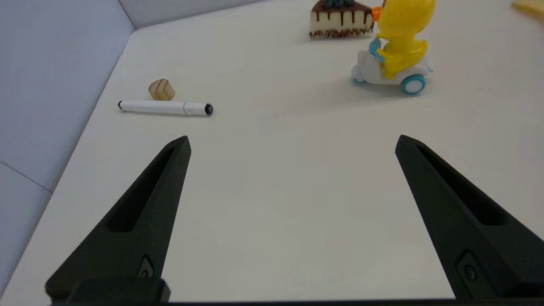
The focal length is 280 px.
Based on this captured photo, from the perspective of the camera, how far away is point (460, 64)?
13.68 inches

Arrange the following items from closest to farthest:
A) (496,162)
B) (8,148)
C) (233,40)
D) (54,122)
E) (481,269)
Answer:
(481,269) < (496,162) < (8,148) < (54,122) < (233,40)

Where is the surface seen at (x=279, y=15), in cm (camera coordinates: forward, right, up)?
(52.1, 0.5, 26.9)

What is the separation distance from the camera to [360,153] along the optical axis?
0.954 feet

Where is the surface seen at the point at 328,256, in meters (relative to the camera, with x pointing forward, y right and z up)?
(0.231, 0.044, -0.084)

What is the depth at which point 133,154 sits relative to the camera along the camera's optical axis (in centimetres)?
35.4

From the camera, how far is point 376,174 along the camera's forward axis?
10.70 inches

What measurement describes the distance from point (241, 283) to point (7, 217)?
0.274 meters

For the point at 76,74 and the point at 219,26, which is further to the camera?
the point at 219,26

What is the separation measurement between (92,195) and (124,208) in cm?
29.9

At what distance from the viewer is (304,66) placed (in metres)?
0.406

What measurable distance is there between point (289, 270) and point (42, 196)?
32.2cm

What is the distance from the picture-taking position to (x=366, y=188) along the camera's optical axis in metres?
0.264

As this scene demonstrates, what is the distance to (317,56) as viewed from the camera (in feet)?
1.358

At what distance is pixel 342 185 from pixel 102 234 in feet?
0.753

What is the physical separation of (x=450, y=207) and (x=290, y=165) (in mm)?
217

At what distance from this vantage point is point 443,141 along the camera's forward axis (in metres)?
0.281

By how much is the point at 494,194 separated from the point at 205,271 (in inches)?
10.36

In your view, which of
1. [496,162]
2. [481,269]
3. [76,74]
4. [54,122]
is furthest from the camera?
[76,74]

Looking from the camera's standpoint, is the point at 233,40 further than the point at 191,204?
Yes

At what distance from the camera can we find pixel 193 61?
47.3 centimetres

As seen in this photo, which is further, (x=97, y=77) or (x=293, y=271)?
(x=97, y=77)

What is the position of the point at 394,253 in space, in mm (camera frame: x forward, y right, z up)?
(223, 96, -79)
